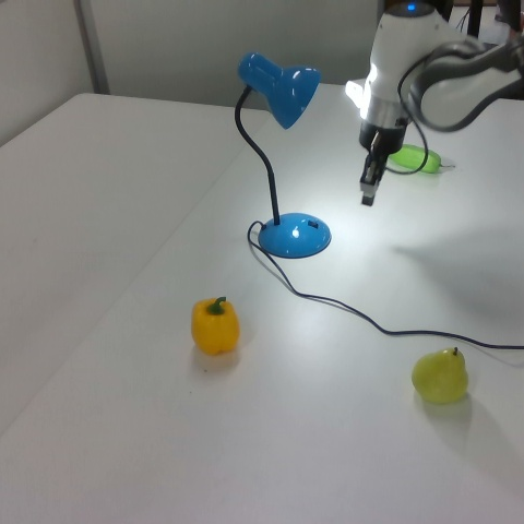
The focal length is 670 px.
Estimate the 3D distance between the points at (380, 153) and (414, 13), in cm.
23.0
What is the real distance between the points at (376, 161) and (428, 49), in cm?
20.3
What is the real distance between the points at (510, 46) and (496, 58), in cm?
2.2
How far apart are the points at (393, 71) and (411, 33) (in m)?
0.061
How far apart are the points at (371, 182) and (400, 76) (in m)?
0.186
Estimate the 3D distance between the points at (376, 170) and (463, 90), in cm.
25.1
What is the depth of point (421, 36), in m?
0.963
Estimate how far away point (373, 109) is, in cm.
105.0
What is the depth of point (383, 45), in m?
0.984
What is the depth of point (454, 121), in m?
0.927
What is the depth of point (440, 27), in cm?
96.6
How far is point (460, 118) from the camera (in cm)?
92.3
